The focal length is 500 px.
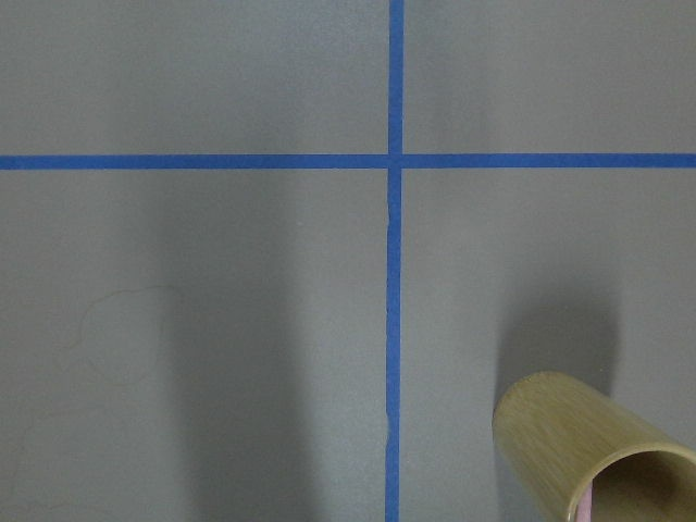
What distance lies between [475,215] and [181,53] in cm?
23.6

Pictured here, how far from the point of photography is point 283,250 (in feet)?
1.179

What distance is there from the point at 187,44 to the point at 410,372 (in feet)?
0.921

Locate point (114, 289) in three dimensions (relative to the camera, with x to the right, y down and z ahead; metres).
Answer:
(-0.169, 0.022, 0.363)

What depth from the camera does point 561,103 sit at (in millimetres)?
349

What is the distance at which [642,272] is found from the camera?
35.5cm

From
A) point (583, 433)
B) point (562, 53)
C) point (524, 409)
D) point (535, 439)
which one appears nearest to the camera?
point (583, 433)

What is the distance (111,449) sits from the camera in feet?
1.215

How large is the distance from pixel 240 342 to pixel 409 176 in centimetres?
16.9

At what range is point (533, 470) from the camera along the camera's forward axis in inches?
11.09

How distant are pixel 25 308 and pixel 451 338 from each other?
12.19 inches

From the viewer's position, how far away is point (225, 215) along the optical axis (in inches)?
14.11

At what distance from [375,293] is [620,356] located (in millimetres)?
181

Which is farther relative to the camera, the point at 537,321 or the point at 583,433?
the point at 537,321

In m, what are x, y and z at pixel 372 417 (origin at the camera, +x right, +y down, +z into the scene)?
(0.017, 0.115, 0.365)

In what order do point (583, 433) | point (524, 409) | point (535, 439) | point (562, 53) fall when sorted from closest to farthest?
1. point (583, 433)
2. point (535, 439)
3. point (524, 409)
4. point (562, 53)

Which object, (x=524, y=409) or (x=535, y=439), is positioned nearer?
(x=535, y=439)

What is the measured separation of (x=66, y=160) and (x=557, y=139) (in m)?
0.346

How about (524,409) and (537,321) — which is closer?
(524,409)

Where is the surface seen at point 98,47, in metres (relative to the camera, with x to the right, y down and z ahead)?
(-0.176, -0.149, 0.352)

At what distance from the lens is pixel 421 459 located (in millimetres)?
366

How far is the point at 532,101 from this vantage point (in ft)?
1.147

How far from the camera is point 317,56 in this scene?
0.350m
